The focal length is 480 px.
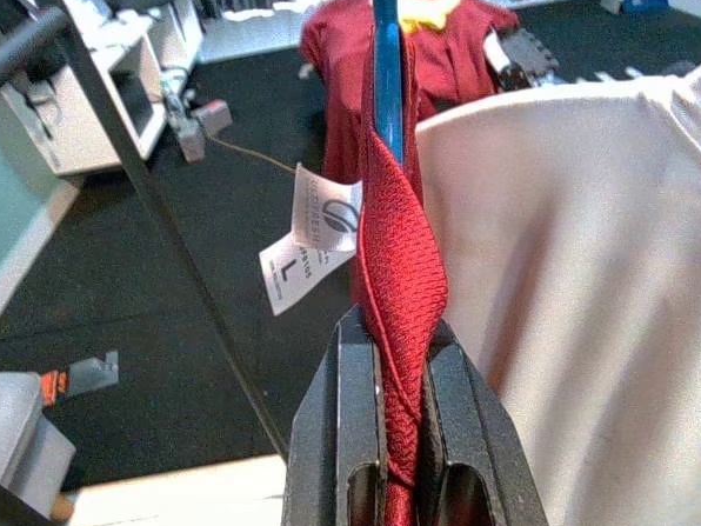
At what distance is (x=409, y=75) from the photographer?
94 millimetres

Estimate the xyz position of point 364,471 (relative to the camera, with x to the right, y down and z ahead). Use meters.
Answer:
(0.002, 0.028, 0.065)

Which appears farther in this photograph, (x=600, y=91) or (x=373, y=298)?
(x=600, y=91)

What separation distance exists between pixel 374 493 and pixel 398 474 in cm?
1.0

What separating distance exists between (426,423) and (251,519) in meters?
0.925

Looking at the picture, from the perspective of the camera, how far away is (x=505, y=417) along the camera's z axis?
0.073 metres

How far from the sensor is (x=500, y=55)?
4.044 ft

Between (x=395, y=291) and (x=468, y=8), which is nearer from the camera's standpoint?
(x=395, y=291)

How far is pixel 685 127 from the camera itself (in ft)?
0.441

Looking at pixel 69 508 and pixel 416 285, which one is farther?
pixel 69 508

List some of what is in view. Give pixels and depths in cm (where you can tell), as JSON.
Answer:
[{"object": "red fabric", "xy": [399, 271], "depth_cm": 8.0}, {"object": "blue hanger", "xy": [385, 82]}]

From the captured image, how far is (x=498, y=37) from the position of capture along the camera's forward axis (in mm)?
1288

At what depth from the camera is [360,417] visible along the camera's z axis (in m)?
0.069

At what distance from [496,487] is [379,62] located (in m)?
0.077

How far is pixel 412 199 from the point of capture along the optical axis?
0.083 metres

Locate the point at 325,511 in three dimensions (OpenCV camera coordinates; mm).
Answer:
(-3, 32, 62)

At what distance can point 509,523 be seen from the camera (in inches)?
2.47
